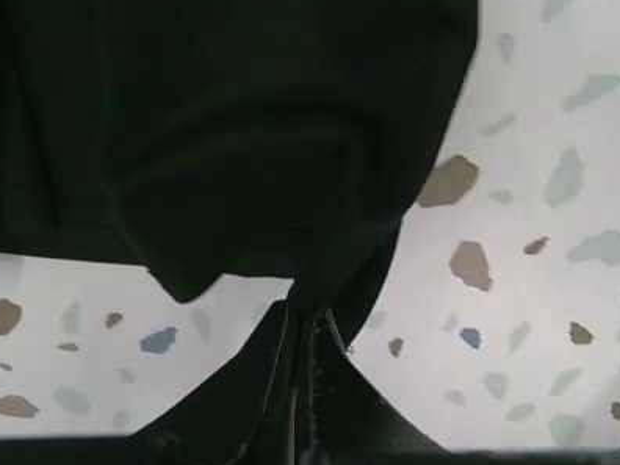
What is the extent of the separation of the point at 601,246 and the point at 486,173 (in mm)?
52

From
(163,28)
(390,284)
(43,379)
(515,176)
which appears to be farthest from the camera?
(43,379)

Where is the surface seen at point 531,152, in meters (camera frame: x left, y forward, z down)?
(-0.069, 0.186, -0.025)

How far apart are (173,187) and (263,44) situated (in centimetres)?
5.0

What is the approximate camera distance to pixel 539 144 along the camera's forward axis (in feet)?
0.606

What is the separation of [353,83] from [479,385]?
13.2 centimetres

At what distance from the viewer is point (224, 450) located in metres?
0.067

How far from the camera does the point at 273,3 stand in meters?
0.163

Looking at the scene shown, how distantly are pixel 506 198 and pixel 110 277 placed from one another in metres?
0.134

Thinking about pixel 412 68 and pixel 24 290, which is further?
pixel 24 290

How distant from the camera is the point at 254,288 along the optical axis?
212mm

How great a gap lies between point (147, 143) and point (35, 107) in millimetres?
33

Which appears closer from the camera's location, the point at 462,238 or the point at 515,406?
the point at 462,238

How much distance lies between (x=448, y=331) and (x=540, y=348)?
0.123ft

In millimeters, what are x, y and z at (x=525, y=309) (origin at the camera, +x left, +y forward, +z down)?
(-78, 218, 28)

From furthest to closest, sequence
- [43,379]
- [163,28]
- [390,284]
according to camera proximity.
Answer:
[43,379]
[390,284]
[163,28]

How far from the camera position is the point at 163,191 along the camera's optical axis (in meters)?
0.184

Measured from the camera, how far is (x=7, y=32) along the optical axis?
163 mm

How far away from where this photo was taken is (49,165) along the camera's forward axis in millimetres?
182

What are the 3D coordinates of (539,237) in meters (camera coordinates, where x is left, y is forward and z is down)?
(-0.077, 0.202, 0.002)

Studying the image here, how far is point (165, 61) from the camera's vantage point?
0.167 m

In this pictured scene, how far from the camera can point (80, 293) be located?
213mm

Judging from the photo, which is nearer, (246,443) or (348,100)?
(246,443)
